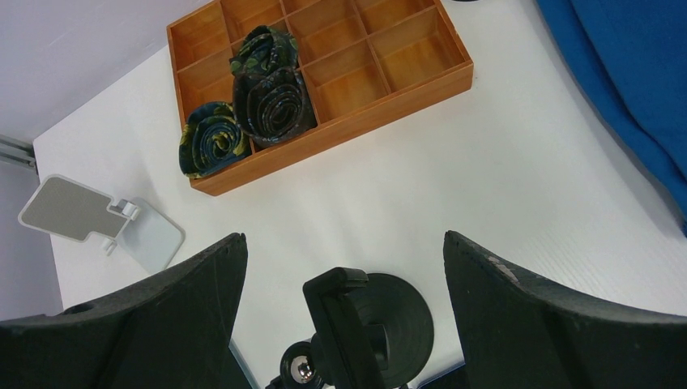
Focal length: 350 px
### how far pixel (193, 139) from pixel (416, 149)
In metres, please. Digits only.
0.267

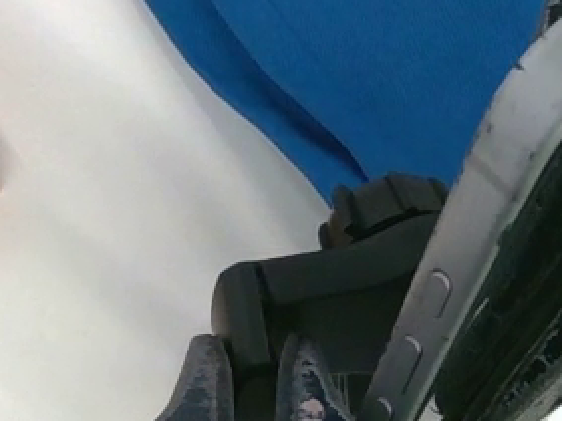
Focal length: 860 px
### how far pixel (173, 167) from pixel (241, 185)
In metres, please. Digits only.
0.031

